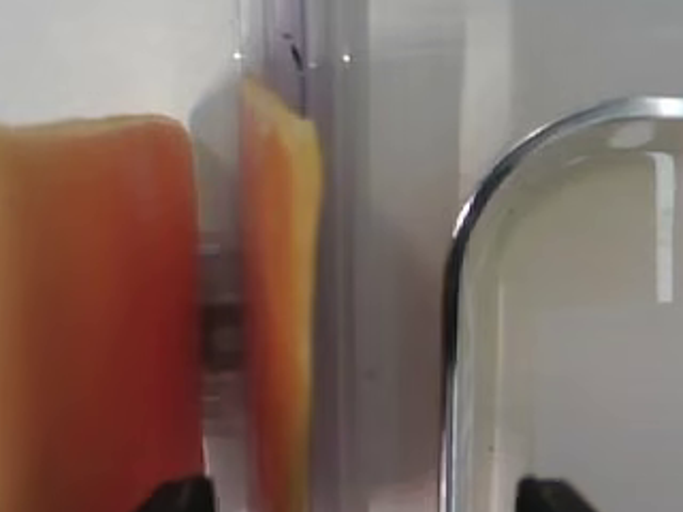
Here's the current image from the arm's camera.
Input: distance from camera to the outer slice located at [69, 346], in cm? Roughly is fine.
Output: 11cm
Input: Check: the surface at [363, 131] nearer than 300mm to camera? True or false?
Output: true
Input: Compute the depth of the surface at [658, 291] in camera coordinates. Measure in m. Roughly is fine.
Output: 0.19m
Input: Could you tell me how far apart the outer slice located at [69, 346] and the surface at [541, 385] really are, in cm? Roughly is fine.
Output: 11cm
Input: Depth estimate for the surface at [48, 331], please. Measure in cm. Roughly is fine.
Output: 11cm
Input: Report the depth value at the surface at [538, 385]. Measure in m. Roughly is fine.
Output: 0.19m
